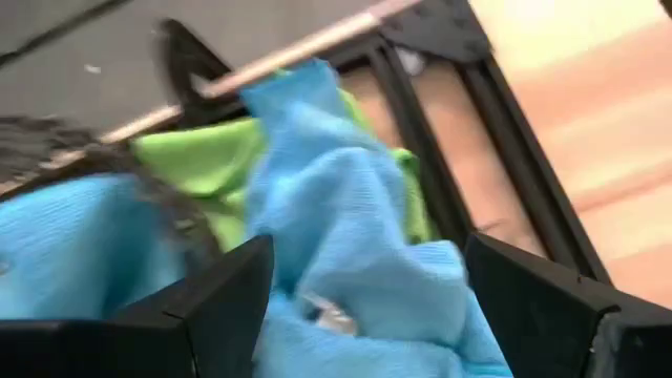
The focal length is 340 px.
Can you confirm the jaws are lined up with the blue cloth at (x=347, y=200) to within 2.6 cm? Write 1 for yes and 0 for no.
1
How far is the blue cloth at (x=347, y=200) from where the picture was taken, in cm?
~17.2 cm
